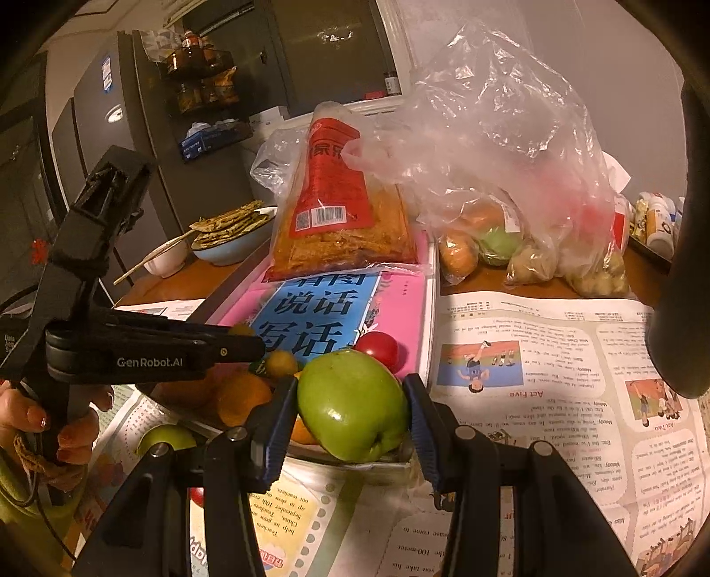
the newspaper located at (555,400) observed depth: 13.4 cm
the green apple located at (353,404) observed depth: 9.4 cm
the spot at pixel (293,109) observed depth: 107.8 cm
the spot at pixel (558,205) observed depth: 16.9 cm
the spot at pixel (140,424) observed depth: 18.2 cm
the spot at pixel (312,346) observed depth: 21.6 cm
